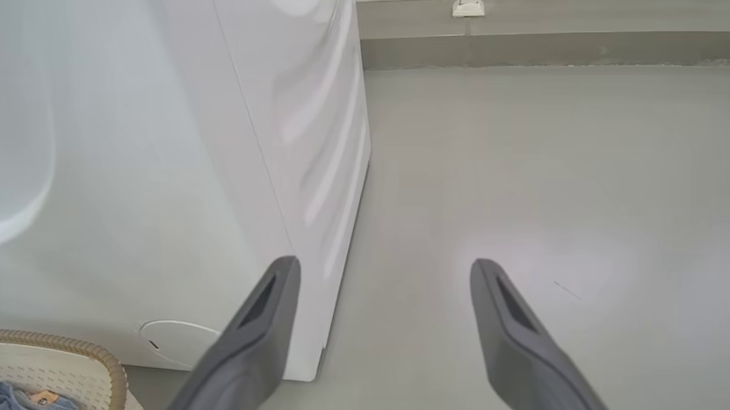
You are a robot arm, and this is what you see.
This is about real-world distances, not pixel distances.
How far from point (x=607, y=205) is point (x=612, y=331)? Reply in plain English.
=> In the real scene, point (x=612, y=331) and point (x=607, y=205) are separated by 20.3 centimetres, point to point.
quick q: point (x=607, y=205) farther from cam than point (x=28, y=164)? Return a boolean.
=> true
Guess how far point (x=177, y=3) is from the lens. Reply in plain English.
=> Seen from the camera, point (x=177, y=3) lies at a depth of 19.9 centimetres.
